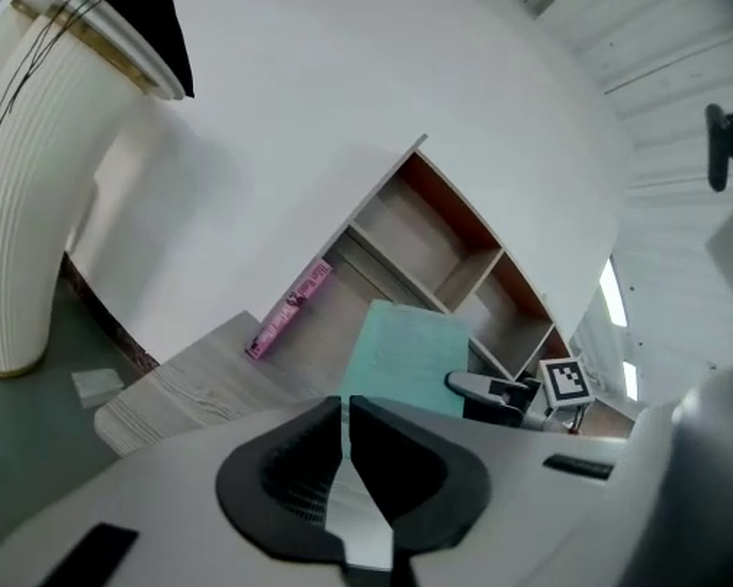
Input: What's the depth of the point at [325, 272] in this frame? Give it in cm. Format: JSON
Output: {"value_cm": 39.7}
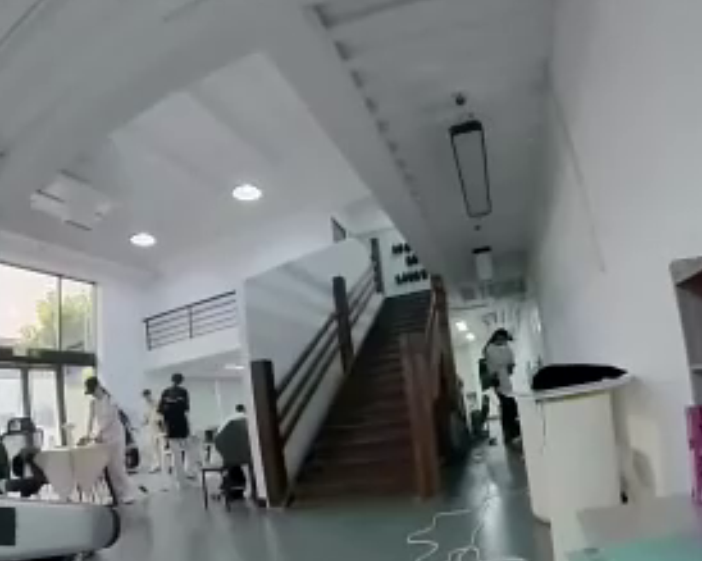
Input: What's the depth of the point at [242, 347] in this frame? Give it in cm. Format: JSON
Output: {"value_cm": 344.6}
